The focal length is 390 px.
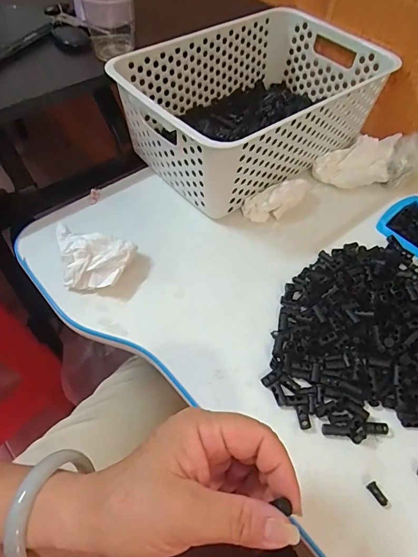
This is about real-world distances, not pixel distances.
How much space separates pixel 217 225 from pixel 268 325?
0.14 meters

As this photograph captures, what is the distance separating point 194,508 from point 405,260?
0.35m

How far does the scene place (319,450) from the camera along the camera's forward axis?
314 mm

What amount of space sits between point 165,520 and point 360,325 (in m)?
0.25

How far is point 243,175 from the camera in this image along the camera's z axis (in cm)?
41.9

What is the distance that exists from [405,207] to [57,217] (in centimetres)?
42.0

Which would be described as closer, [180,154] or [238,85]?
[180,154]

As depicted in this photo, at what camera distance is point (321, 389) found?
337mm

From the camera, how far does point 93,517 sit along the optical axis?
20.0 centimetres

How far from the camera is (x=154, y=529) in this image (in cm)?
19.0

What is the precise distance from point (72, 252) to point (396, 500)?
351 millimetres

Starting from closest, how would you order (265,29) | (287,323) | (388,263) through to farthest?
(287,323)
(388,263)
(265,29)

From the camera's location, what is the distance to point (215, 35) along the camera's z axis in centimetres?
52.2

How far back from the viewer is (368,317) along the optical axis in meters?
0.37

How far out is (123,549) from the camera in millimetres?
194

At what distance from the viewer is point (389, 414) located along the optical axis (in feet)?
1.09

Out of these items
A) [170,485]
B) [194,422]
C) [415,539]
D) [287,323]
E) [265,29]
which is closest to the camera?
[170,485]

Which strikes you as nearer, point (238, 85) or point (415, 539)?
point (415, 539)

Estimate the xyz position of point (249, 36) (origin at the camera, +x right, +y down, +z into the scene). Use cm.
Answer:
(5.6, -33.8, 55.0)

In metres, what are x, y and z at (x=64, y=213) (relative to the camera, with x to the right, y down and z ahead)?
(-0.170, -0.076, 0.463)

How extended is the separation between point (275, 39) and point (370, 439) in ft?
1.77

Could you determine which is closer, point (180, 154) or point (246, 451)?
point (246, 451)

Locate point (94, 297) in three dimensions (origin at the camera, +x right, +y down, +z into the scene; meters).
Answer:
(-0.114, 0.019, 0.393)
